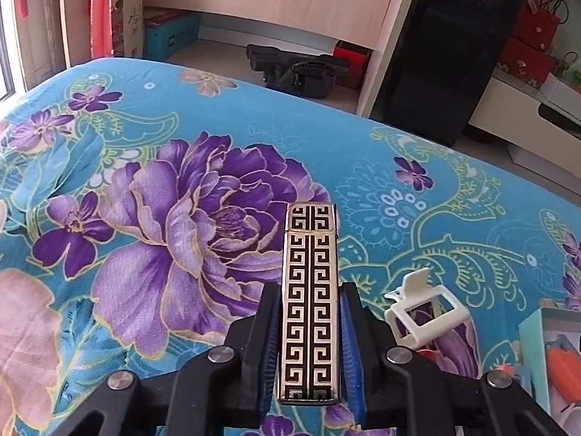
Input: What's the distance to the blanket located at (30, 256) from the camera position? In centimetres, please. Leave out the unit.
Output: 17.5
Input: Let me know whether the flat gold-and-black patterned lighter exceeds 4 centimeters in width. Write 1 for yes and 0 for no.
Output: 0
